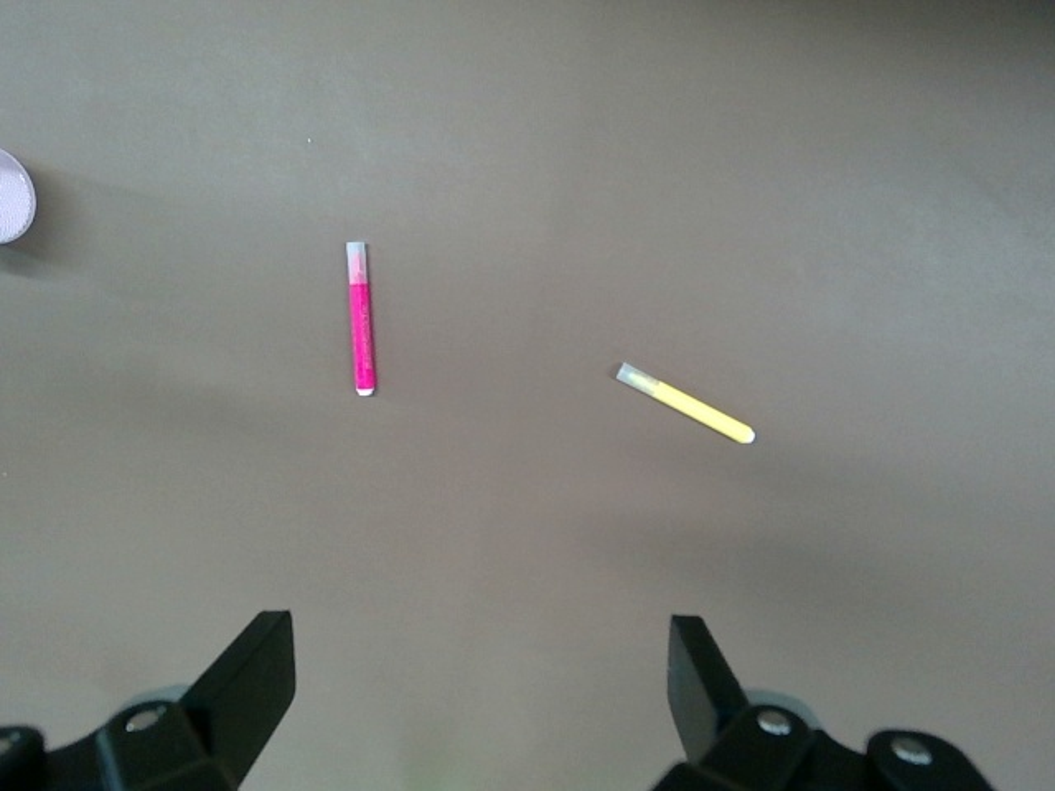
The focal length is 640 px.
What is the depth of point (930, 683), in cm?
60.6
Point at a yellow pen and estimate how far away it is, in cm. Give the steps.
Position in the image: (638, 379)
Endpoints: (620, 370), (753, 439)
Apparent size = sqrt((753 - 620)^2 + (439 - 370)^2) = 150 px
Physical size: about 13.3 cm
Depth = focal length * physical size / apparent size = 640 * 13.3 / 150 = 56.7 cm
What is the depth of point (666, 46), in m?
0.51
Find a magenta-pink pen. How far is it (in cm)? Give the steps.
Position in the image: (356, 248)
Endpoints: (355, 242), (365, 393)
Apparent size = sqrt((365 - 355)^2 + (393 - 242)^2) = 151 px
Physical size: about 13.0 cm
Depth = focal length * physical size / apparent size = 640 * 13.0 / 151 = 55.1 cm
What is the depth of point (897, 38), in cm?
49.7
